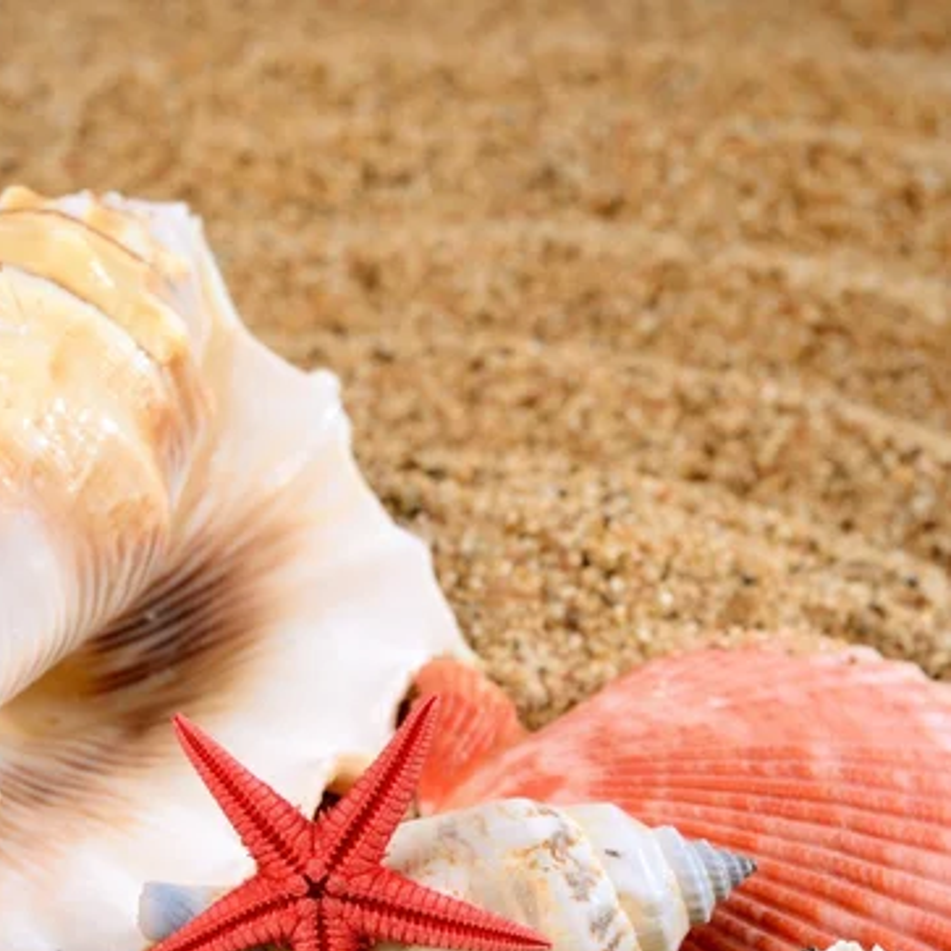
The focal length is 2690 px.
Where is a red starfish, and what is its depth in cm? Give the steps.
Position in the image: (328, 889)
Endpoints: (176, 732), (548, 947)
Size in pixels = sqrt((548 - 176)**2 + (947 - 732)**2) = 430 px
Physical size ~ 3.7 cm
Depth = focal length * physical size / size in pixels = 2690 * 3.7 / 430 = 23.1 cm
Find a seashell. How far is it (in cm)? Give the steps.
Position in the image: (522, 881)
Endpoints: (150, 939), (747, 871)
Size in pixels = sqrt((747 - 150)**2 + (939 - 871)**2) = 601 px
Physical size ~ 5.3 cm
Depth = focal length * physical size / size in pixels = 2690 * 5.3 / 601 = 23.7 cm
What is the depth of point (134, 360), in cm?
25.1
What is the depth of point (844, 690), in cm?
26.3
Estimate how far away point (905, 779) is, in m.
0.251
